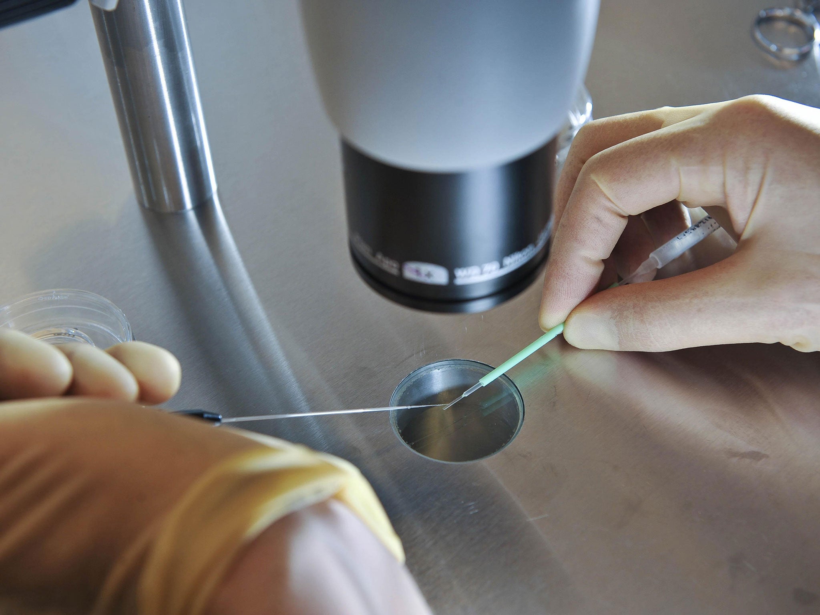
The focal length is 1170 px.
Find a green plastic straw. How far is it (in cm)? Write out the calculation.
Position in the image: (521, 355)
Opposite edges: (481, 384), (562, 326)
Apparent span = √((562 − 481)² + (384 − 326)²) = 100 px
Physical span ≈ 3.6 cm
Distance = focal length × physical span / apparent span = 1170 × 3.6 / 100 = 42.1 cm
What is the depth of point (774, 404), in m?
0.41
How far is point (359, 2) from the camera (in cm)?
27.0
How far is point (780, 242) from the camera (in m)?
0.40
